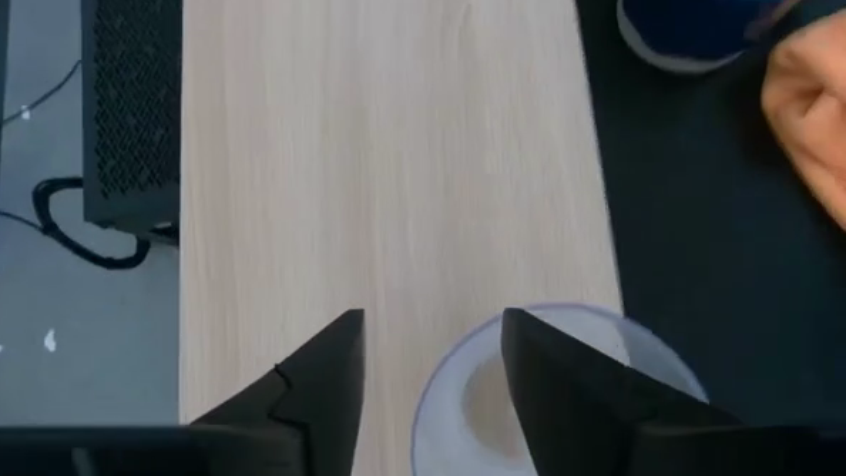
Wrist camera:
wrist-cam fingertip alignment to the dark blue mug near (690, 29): Right 188 mm / up 92 mm
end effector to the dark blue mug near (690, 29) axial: 244 mm
